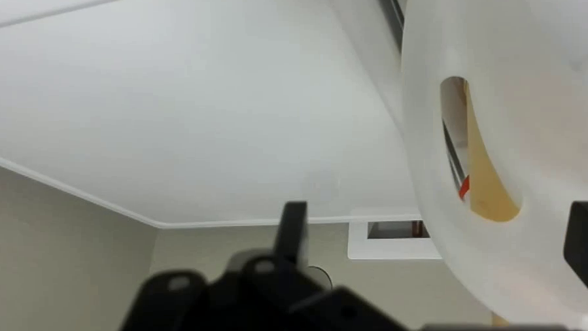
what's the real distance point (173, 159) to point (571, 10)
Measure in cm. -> 59.2 cm
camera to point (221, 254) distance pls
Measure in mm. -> 1183 mm
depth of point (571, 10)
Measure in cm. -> 23.8 cm
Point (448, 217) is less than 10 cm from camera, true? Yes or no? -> no
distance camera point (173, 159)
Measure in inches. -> 28.8 in
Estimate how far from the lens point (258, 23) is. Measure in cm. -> 40.6 cm
